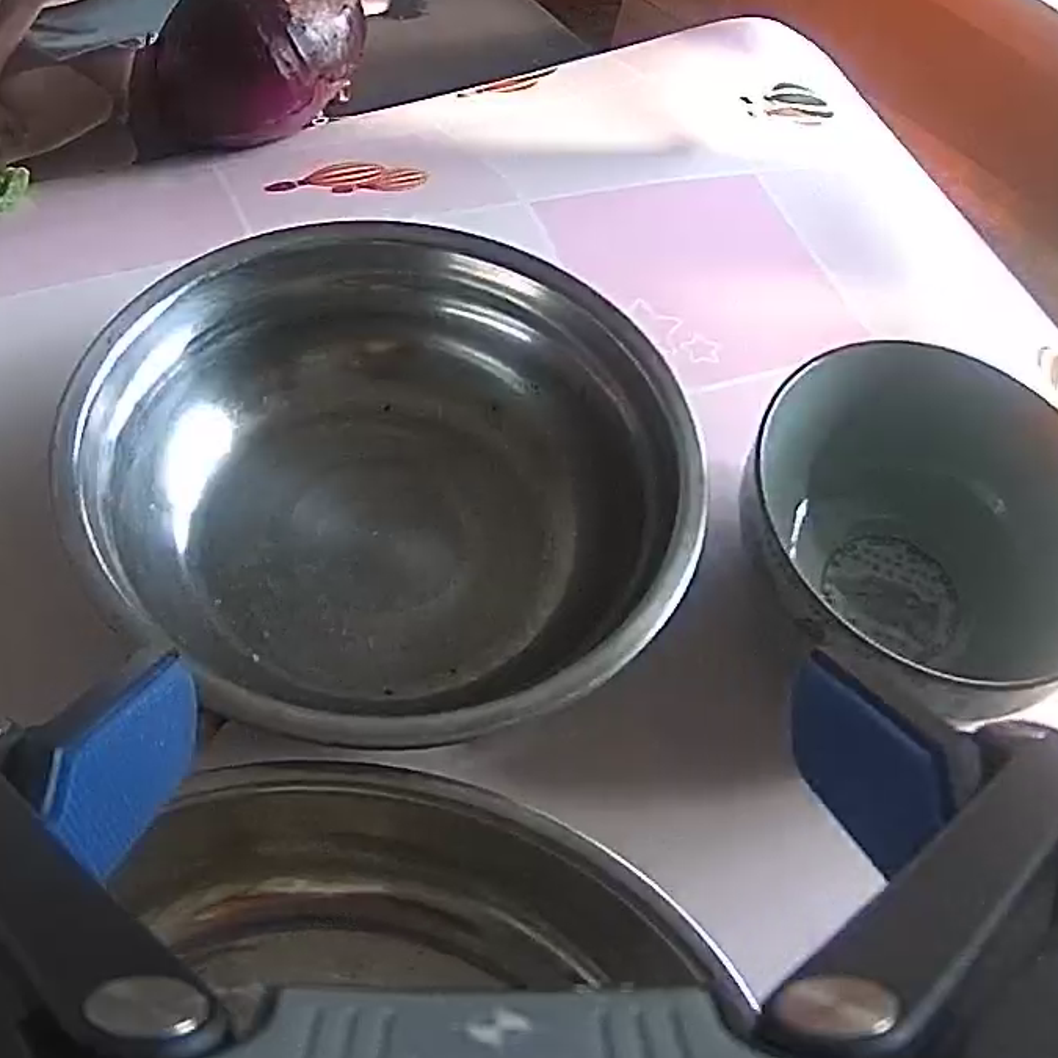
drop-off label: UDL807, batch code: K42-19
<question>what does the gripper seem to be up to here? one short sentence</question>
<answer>it seems to be handling or arranging bowls on a table, maybe for food prep.</answer>
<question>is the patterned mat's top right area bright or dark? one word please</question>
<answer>bright</answer>
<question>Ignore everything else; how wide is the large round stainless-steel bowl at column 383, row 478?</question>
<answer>Approx. 16.5 cm</answer>
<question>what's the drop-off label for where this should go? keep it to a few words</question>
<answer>it's UDL807</answer>
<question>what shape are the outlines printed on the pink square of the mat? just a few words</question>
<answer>little star shapes</answer>
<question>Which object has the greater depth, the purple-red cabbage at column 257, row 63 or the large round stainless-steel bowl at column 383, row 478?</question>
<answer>The purple-red cabbage</answer>
